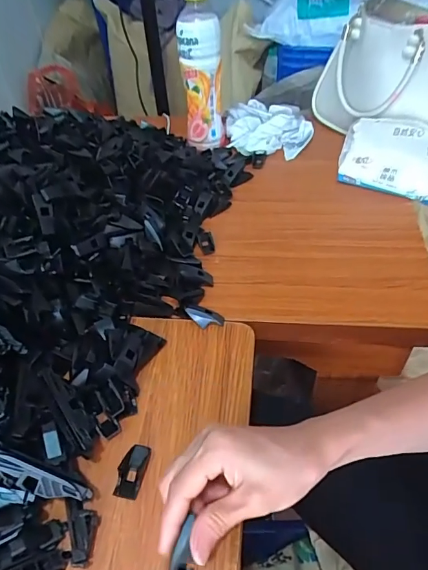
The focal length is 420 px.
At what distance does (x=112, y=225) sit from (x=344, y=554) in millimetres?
445

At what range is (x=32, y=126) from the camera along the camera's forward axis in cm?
54.9

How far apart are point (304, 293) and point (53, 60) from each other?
1719 mm

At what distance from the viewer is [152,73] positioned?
1311 millimetres

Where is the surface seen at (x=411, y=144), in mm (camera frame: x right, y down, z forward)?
(256, -180, 561)

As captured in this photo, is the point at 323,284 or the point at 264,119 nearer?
the point at 323,284

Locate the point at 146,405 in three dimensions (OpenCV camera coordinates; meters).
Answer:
(-0.061, 0.109, 0.373)

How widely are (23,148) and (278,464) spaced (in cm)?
43.6

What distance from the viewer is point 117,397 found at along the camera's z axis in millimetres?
353

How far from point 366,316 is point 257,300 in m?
0.114

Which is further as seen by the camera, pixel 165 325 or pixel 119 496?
pixel 165 325

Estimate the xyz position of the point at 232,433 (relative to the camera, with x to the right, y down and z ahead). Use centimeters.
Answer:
(1.2, 9.7, 26.4)

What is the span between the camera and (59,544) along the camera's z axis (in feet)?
0.949

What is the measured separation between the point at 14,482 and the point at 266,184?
485 millimetres

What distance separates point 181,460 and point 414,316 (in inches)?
11.31

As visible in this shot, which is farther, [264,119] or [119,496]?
[264,119]

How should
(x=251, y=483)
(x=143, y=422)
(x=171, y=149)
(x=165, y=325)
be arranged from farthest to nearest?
1. (x=171, y=149)
2. (x=165, y=325)
3. (x=143, y=422)
4. (x=251, y=483)

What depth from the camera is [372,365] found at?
50.5cm

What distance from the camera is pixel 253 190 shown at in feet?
2.015

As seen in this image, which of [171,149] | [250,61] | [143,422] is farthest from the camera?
[250,61]

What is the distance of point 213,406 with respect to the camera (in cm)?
36.9

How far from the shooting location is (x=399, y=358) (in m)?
0.480

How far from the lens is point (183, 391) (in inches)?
14.99
